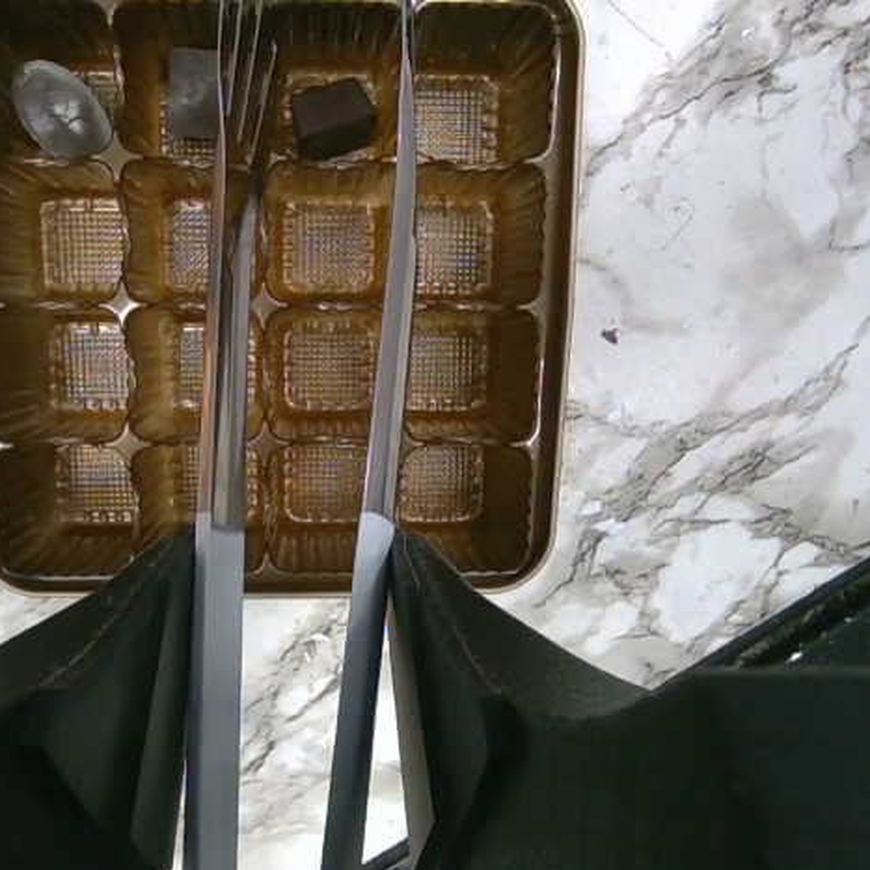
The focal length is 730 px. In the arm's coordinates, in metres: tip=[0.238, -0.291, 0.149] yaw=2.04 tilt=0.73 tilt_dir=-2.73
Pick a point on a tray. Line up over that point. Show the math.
Tray: at (75, 259)
Where the gripper would land: (293, 458)
Gap right in the image ≈ -0.077 m
Gap up in the image ≈ 0.073 m
Image right, in the arm's axes = (cos(yaw), sin(yaw)) = (cos(2.04), sin(2.04)) = (-0.452, 0.892)
Image up, in the arm's axes = (-sin(yaw), cos(yaw)) = (-0.892, -0.452)
Move = gap right × image right + gap up × image up = -0.077 × (-0.452, 0.892) + 0.073 × (-0.892, -0.452) = (-0.030, -0.102) m
Target = tip + move = (0.238, -0.291) + (-0.030, -0.102) = (0.208, -0.393) m
Length of the move = √((-0.030)² + (-0.102)²) = 0.106 m
Lined up before moving (within 0.02 m)? 0.106 ≥ 0.02, so no
